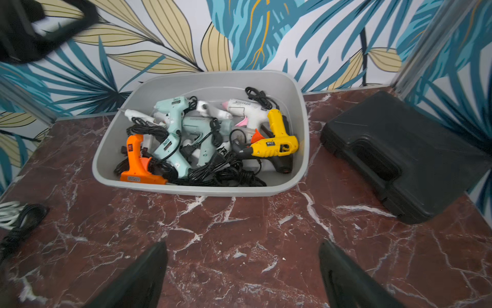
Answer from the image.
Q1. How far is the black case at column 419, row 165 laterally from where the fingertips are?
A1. Something like 32.3 cm right.

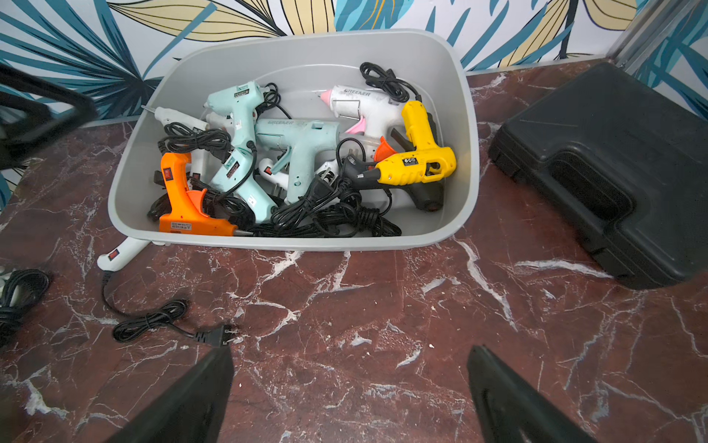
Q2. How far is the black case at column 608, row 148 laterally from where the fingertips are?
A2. Something like 30.4 cm right.

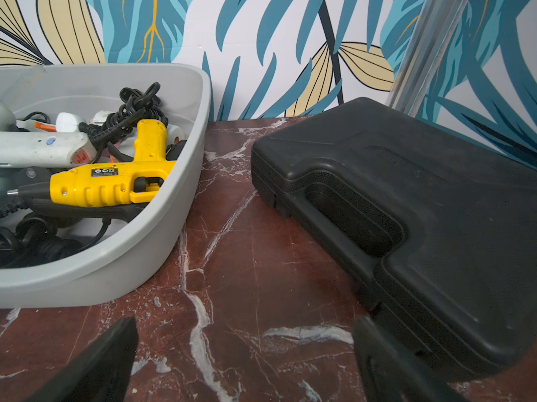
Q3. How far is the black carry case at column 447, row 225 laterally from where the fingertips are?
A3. Something like 14.4 cm right.

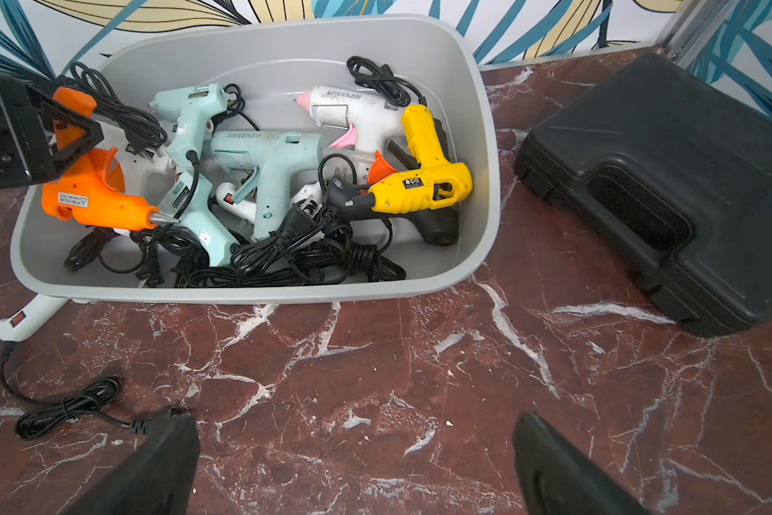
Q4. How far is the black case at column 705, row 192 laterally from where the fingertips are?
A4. Something like 30.9 cm right.

